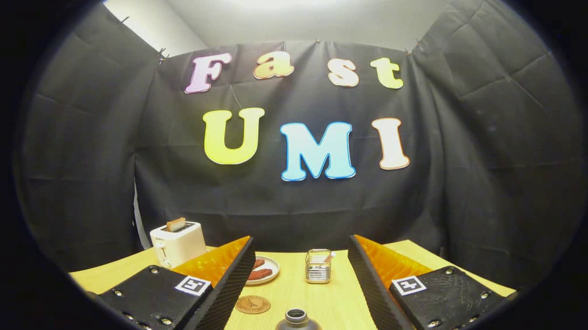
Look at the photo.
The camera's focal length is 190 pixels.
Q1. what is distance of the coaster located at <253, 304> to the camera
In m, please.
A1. Roughly 0.336 meters.

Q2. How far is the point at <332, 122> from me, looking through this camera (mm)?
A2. 899 millimeters.

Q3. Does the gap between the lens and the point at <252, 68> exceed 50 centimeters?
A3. Yes.

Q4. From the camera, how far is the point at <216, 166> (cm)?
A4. About 90.6 centimeters from the camera.

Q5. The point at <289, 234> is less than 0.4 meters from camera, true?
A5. No.

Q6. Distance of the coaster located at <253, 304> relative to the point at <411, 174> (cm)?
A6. approx 89.6 centimeters

